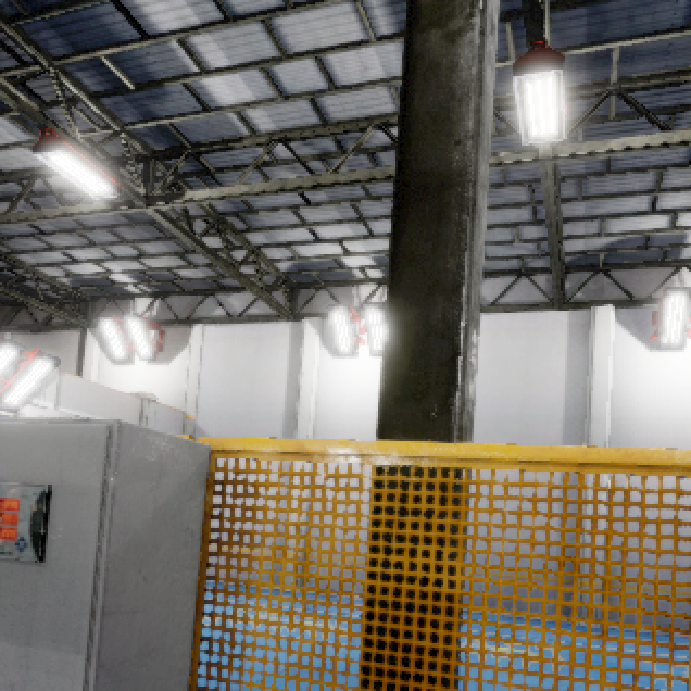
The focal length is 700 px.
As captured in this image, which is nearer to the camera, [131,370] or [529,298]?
[529,298]

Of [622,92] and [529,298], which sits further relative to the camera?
[529,298]

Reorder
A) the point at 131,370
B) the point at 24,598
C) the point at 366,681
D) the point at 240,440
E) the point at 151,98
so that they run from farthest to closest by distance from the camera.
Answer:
1. the point at 131,370
2. the point at 151,98
3. the point at 366,681
4. the point at 240,440
5. the point at 24,598

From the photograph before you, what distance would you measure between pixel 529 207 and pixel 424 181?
13039mm

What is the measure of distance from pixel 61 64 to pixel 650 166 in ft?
35.1

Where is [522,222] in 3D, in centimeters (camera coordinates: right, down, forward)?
(397, -260, 1694)

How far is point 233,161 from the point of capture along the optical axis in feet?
49.4

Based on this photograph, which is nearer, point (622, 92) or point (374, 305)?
point (622, 92)

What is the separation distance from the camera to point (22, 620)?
209cm

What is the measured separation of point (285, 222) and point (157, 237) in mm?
3761

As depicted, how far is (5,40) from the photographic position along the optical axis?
38.8 ft

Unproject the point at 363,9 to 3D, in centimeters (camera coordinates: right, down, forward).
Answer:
(20, -452, 1080)

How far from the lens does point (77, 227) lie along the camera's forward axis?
18.6 m

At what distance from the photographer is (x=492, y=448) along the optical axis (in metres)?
2.52

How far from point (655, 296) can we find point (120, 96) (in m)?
13.2

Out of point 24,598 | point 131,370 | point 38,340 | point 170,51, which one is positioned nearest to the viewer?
point 24,598

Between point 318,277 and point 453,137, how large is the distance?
56.1 feet

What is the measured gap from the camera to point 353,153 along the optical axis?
13.3 metres

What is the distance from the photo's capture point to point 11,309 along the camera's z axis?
25.2 metres

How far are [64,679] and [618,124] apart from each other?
1335 cm

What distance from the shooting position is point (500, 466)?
2514 millimetres

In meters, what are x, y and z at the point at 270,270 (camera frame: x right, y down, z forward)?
(-2.19, -1.93, 20.31)

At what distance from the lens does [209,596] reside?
16.0 meters
